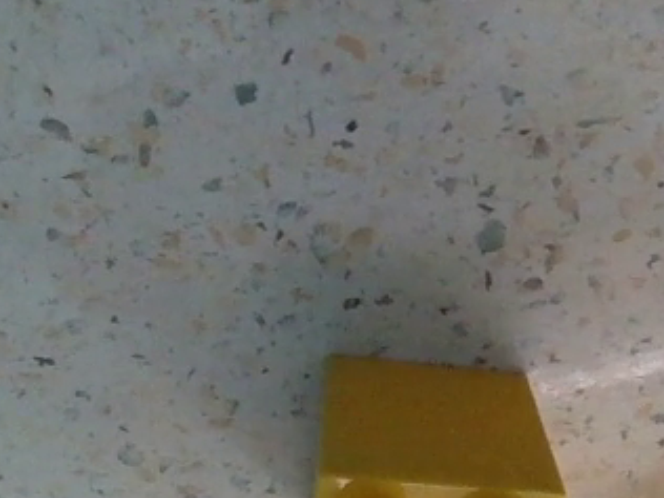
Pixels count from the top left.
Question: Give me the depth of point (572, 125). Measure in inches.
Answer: 4.3in

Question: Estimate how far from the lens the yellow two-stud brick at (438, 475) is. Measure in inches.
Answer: 4.0in

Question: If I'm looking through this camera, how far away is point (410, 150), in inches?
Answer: 4.4in

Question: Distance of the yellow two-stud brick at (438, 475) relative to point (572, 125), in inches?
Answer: 2.0in

